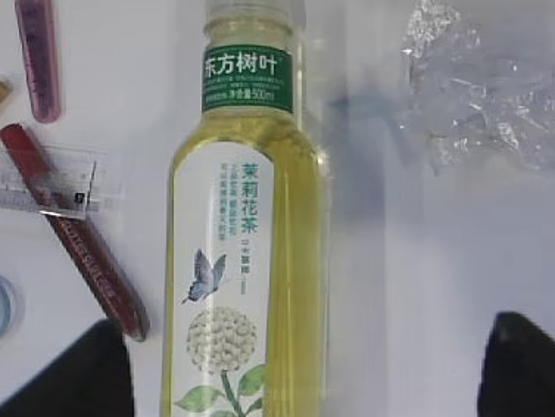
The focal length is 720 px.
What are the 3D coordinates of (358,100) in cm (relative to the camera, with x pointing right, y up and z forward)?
(3.9, 5.2, 34.4)

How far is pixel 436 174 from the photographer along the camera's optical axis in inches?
12.99

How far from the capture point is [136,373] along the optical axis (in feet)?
1.17

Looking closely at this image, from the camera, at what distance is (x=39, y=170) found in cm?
37.3

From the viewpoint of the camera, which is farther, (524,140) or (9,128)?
(9,128)

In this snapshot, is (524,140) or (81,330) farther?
(81,330)

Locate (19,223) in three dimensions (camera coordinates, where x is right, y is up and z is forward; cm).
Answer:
(-13.3, -0.7, 38.3)

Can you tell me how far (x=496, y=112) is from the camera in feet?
1.04

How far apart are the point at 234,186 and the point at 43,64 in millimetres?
159

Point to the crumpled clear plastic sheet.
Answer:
(499,103)

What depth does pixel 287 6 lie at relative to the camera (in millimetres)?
324

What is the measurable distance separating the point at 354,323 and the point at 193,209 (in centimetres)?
9.5

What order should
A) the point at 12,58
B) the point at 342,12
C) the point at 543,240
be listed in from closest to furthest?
the point at 543,240 < the point at 342,12 < the point at 12,58

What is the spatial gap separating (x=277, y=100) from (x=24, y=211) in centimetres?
15.8

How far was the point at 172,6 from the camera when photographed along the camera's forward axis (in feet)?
1.23

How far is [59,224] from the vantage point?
363 mm

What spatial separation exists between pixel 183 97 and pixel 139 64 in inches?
1.24

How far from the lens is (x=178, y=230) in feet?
0.97
